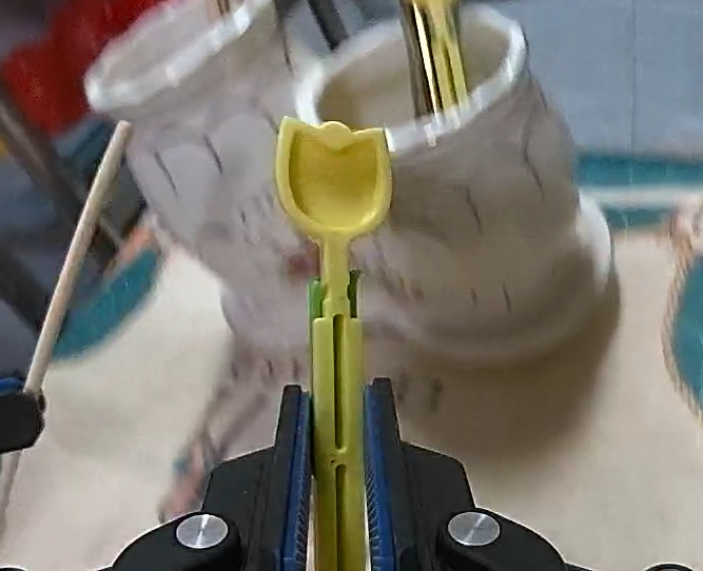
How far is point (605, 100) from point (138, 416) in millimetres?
1110

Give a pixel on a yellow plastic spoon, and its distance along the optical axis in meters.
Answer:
[333, 182], 0.130 meters

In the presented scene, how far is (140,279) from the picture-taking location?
1.301 feet

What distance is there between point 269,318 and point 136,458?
0.324 ft

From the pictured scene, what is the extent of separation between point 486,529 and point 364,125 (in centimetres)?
18.2

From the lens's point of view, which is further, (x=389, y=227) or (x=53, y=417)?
(x=53, y=417)

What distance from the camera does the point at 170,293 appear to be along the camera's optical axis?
37.5 cm

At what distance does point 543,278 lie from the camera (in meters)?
0.226

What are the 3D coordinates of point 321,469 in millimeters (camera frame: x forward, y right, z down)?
(116, -5, 34)

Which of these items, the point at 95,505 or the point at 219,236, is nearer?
the point at 219,236

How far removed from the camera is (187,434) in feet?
0.980

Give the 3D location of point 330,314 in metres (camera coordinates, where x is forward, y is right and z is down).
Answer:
(0.124, -0.004, 0.006)

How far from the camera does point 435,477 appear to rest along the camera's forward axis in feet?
0.319

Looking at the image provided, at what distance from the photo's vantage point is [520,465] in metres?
0.226

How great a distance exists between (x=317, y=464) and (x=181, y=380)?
0.739 feet

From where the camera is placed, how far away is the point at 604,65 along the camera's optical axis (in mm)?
1218

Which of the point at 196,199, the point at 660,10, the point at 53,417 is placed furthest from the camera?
the point at 660,10

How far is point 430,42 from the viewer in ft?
0.719
